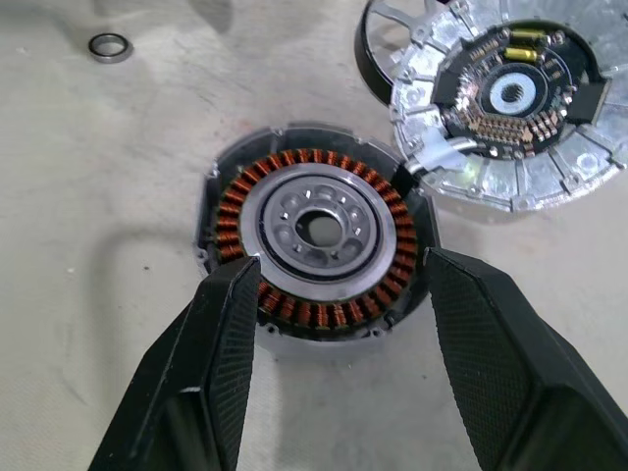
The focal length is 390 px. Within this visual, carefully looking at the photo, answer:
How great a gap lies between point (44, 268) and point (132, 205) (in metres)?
0.035

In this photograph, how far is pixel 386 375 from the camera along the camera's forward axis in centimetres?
12.3

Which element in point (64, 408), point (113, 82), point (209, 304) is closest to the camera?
point (209, 304)

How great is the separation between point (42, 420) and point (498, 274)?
12.2 cm

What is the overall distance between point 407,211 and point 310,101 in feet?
0.251

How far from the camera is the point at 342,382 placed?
120mm

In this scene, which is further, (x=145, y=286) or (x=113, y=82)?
(x=113, y=82)

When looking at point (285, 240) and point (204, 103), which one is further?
point (204, 103)

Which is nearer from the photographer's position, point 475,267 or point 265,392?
point 475,267

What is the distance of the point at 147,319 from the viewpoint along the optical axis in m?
0.121

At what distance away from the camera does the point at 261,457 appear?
107mm

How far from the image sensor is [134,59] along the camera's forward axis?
0.585ft

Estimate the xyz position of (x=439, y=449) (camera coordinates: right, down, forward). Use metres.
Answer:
(0.038, 0.063, 0.113)

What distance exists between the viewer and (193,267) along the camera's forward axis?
0.132 meters

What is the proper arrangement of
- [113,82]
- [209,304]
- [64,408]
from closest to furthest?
[209,304]
[64,408]
[113,82]

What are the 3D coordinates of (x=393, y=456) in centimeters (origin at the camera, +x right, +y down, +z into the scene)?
(2.4, 6.4, 11.1)

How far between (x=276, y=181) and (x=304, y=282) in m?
0.038

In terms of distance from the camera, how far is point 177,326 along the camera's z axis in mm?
71

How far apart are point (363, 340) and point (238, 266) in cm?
3.9

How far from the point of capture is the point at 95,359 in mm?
113

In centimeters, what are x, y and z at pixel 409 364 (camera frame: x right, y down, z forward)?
(3.2, 4.2, 12.5)

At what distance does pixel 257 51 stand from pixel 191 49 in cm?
3.2

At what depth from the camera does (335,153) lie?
141 mm
